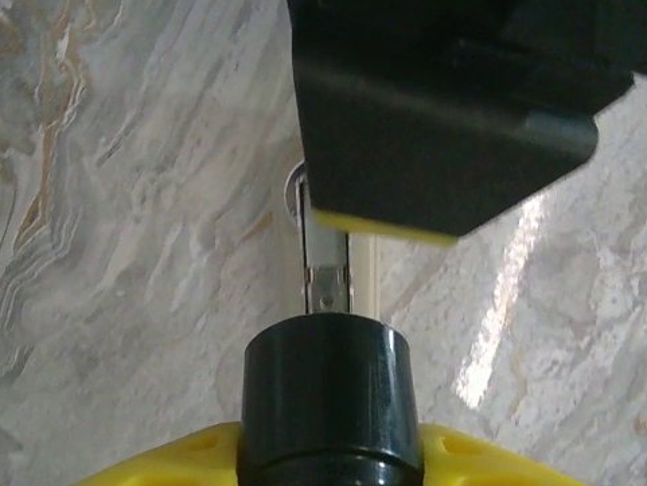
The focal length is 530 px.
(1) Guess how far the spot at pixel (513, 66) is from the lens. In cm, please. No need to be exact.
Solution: It's about 9 cm away.
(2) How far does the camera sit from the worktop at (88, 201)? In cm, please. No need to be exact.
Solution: I'd estimate 18 cm.
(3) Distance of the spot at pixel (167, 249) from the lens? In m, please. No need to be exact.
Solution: I'd say 0.19 m.
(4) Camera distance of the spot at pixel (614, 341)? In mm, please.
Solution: 195 mm, roughly.
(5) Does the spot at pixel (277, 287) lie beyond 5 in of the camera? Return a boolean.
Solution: True
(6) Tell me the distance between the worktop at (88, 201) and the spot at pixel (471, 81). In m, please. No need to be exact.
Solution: roughly 0.14 m
